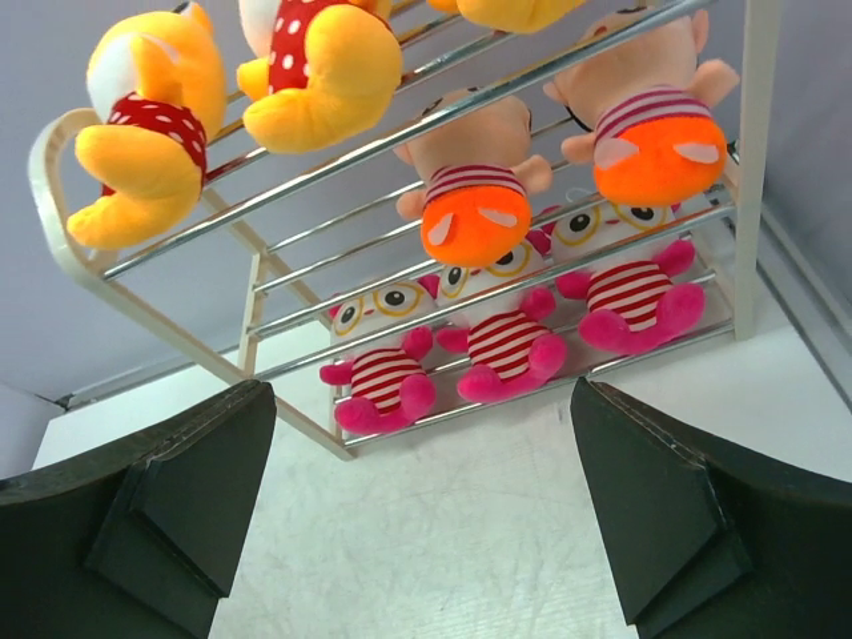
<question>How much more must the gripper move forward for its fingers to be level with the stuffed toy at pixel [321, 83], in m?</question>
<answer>Something like 0.19 meters.</answer>
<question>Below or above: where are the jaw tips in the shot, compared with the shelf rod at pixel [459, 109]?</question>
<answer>In the shot, the jaw tips are below the shelf rod at pixel [459, 109].</answer>
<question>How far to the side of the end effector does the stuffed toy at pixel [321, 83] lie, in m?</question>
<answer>Should be 0.05 meters to the left.</answer>
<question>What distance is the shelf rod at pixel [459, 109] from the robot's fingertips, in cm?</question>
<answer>Approximately 20 centimeters.</answer>
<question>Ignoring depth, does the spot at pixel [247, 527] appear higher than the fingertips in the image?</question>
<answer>No.</answer>
